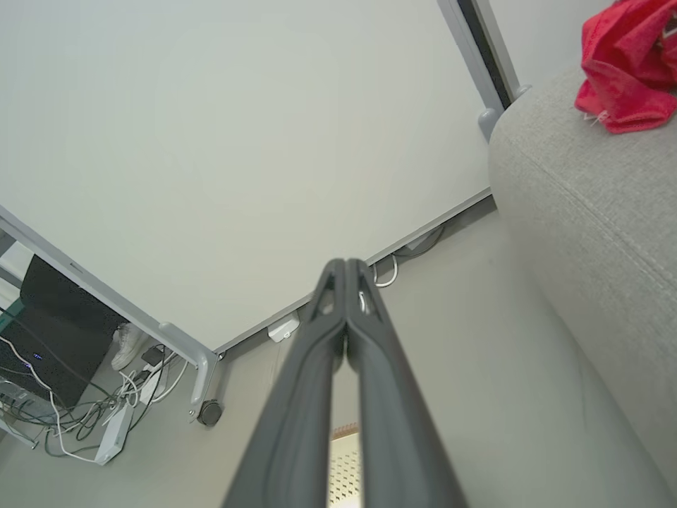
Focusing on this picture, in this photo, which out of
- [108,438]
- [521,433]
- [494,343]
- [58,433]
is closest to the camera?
[521,433]

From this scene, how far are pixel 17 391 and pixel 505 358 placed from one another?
6.357ft

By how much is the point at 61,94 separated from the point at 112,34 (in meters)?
0.16

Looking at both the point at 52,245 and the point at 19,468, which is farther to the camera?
the point at 19,468

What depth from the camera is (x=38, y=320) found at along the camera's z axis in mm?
1472

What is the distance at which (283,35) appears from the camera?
59.1 centimetres

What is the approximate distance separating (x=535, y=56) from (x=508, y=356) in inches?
21.69

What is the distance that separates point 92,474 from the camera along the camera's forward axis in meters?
1.13

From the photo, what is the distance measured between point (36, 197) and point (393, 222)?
784mm

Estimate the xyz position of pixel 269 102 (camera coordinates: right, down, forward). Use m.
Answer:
(-0.132, -0.285, 0.651)

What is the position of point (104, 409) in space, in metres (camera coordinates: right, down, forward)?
(-0.953, 0.633, 1.397)

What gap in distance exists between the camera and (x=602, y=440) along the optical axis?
41.3 centimetres

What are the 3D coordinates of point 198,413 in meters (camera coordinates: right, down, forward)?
(-0.364, 0.412, 0.895)

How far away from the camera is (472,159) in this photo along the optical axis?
73.0 centimetres

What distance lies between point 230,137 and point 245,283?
37.1cm

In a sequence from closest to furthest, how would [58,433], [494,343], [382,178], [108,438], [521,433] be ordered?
[521,433]
[494,343]
[382,178]
[108,438]
[58,433]

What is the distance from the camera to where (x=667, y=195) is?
0.668 feet

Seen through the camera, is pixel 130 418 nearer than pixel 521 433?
No

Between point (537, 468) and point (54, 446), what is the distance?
1896mm

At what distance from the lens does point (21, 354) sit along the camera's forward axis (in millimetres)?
1470

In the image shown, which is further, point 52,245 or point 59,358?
point 59,358

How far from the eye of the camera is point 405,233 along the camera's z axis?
826 millimetres

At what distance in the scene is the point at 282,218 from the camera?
2.597 ft
